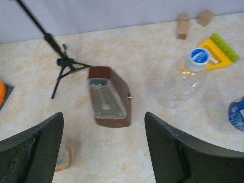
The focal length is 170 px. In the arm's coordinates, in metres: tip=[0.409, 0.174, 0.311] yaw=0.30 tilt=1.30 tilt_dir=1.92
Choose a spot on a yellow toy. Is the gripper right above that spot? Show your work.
Yellow toy: pixel (219, 55)
Spot straight below the gripper: (126, 148)
Error right in the image ≈ 0.263 m
Error up in the image ≈ 0.233 m
Image right, in the arm's axes = (cos(yaw), sin(yaw)) = (cos(0.30), sin(0.30)) = (0.955, 0.296)
Image up, in the arm's axes = (-sin(yaw), cos(yaw)) = (-0.296, 0.955)
Move = error right * image right + error up * image up = 0.263 * (0.955, 0.296) + 0.233 * (-0.296, 0.955) = (0.182, 0.300) m
New position = tip + move = (0.409, 0.174) + (0.182, 0.300) = (0.591, 0.474) m
Distance to move = sqrt(0.182^2 + 0.300^2) = 0.351 m
Lined up (within 0.02 m)? 0.351 >= 0.02, so no
